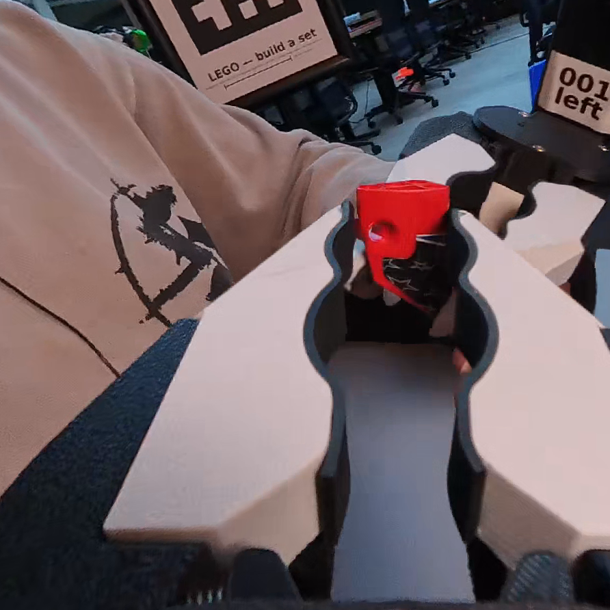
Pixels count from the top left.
**Question:** How much farther away does the spot at pixel (x=548, y=32) sit than the spot at pixel (x=323, y=553), in mm?
**Answer:** 2637 millimetres

**Question:** How far away from the viewer does the spot at pixel (x=121, y=169) sit, in mm?
**Answer:** 348 millimetres

**Question:** farther from camera: the spot at pixel (x=580, y=340) than the spot at pixel (x=300, y=118)? Write 1 for yes and 0 for no.
**Answer:** 0

**Question:** Guess how far the spot at pixel (x=299, y=81) is from the lens. Use mm.
**Answer:** 771 millimetres

